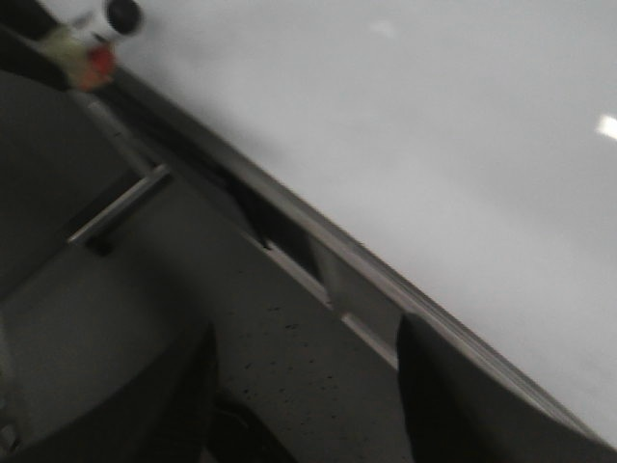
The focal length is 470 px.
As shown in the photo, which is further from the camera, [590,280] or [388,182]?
[388,182]

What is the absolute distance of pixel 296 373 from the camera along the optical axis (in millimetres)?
1081

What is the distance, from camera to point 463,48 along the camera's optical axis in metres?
0.260

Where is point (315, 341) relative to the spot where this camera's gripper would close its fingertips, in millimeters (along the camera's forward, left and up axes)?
(984, -7, -249)

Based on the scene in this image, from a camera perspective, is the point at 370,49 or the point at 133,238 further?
the point at 133,238

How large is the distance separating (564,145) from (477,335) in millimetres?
119

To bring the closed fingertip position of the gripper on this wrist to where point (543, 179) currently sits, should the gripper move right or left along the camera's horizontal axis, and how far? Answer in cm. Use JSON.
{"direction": "right", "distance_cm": 12.0}

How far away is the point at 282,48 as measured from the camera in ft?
1.115

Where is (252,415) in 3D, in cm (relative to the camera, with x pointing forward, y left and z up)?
(106.4, 13.5, -43.4)

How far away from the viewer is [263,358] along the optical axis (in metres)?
1.115

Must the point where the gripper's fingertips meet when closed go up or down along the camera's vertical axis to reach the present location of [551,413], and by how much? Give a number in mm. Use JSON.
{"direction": "down", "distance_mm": 73}

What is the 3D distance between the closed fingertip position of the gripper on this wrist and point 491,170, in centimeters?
18.6

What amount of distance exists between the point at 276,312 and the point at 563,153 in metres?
0.970

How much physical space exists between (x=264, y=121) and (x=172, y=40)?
0.431ft

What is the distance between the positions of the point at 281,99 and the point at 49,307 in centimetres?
123.3

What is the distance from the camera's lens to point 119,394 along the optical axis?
7.8cm

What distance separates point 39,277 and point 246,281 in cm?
62.5

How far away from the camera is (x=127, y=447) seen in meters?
0.063

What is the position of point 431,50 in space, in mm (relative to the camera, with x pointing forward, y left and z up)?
(270, -68, 97)

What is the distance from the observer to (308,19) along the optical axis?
322 mm

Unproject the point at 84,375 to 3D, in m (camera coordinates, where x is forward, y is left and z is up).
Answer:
(1.213, 0.581, -0.392)

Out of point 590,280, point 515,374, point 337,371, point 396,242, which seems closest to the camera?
point 590,280

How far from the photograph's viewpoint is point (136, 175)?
53.61 inches

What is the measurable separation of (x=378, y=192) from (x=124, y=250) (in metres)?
1.168

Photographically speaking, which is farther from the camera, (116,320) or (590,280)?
(116,320)

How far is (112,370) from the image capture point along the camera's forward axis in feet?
3.943

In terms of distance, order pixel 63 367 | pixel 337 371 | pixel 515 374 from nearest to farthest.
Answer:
1. pixel 515 374
2. pixel 337 371
3. pixel 63 367
